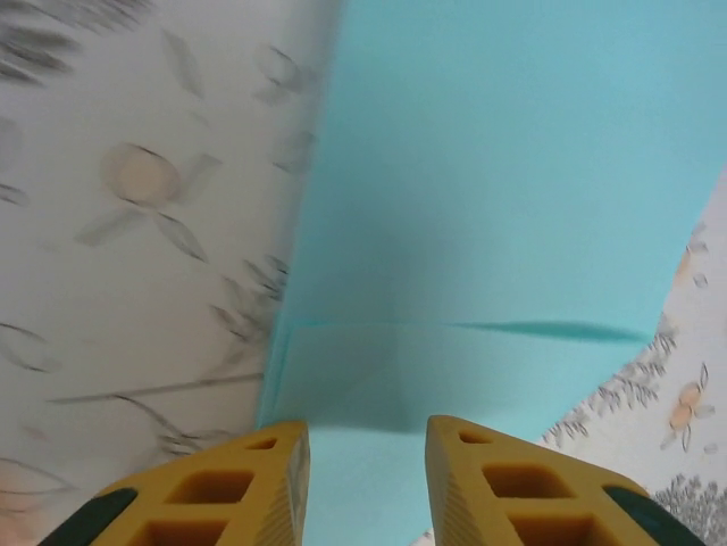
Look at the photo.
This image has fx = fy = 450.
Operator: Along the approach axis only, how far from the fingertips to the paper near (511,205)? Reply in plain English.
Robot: That'd be 25 millimetres.
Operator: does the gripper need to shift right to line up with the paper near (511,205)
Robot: yes
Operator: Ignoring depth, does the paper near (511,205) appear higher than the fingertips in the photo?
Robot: Yes.
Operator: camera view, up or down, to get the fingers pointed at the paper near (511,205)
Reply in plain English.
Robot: Up, as the camera sees it.
